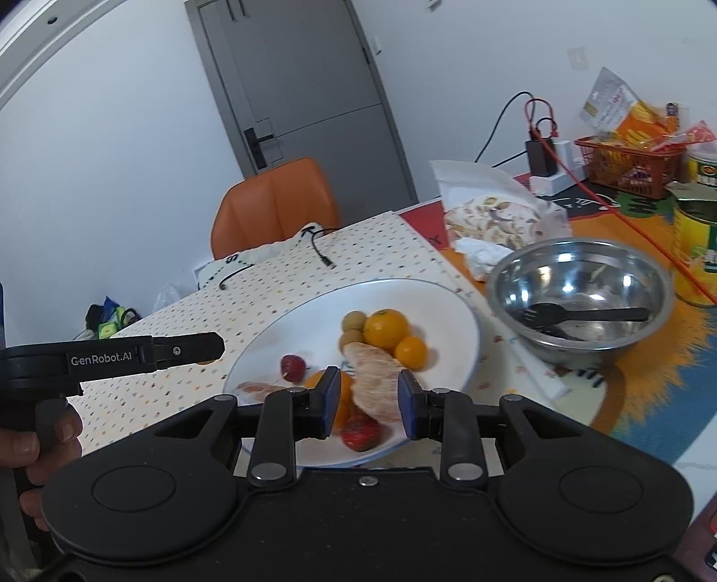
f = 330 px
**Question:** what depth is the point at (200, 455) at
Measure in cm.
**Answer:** Depth: 5.7 cm.

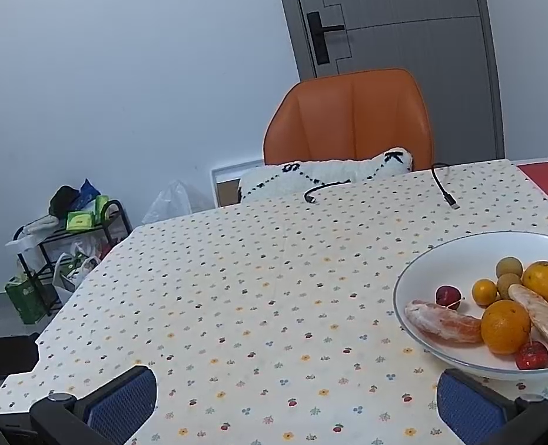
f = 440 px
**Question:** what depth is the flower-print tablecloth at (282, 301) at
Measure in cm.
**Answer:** Depth: 46.3 cm.

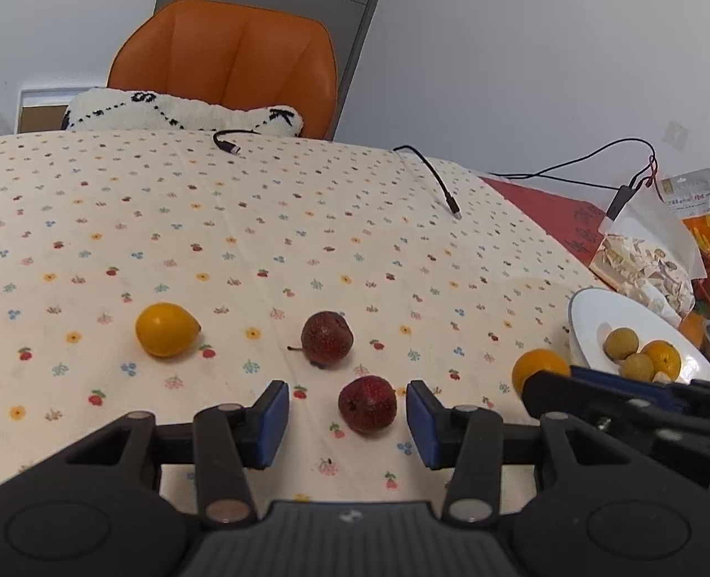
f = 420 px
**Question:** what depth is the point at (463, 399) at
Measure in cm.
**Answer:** Depth: 20.5 cm.

